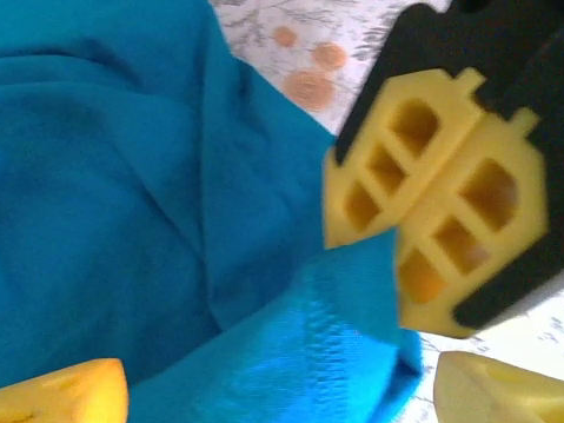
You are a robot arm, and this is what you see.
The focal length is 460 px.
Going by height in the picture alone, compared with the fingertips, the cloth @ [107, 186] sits higher.
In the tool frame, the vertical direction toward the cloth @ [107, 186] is down.
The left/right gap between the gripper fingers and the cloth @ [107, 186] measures 10.0 centimetres left.
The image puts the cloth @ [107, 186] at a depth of 27.0 centimetres.
